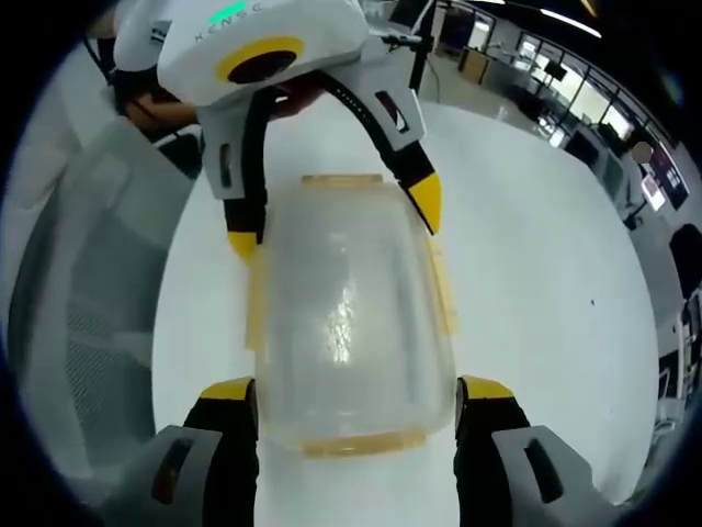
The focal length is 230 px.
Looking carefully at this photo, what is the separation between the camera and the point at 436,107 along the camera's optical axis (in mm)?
409

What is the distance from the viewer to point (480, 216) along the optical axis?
26.2 centimetres

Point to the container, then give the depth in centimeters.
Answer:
(351,318), 17.3 centimeters

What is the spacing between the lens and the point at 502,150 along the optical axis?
36.0cm

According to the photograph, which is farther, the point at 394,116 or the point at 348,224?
the point at 348,224

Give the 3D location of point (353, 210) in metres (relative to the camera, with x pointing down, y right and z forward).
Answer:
(-0.052, -0.001, 0.199)

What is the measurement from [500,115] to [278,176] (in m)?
3.634

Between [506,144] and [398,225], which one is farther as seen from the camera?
[506,144]

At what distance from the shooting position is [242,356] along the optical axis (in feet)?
0.566

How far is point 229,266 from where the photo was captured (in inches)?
8.16

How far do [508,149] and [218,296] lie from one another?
567mm

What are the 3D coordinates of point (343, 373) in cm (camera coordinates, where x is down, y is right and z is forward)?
(7.5, -0.8, 15.6)

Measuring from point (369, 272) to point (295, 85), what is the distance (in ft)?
0.487

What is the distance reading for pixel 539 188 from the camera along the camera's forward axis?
323mm

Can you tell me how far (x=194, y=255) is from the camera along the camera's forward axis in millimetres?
209

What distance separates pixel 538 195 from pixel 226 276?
492 mm

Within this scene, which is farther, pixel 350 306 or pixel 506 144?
pixel 506 144

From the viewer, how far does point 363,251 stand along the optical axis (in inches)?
7.49
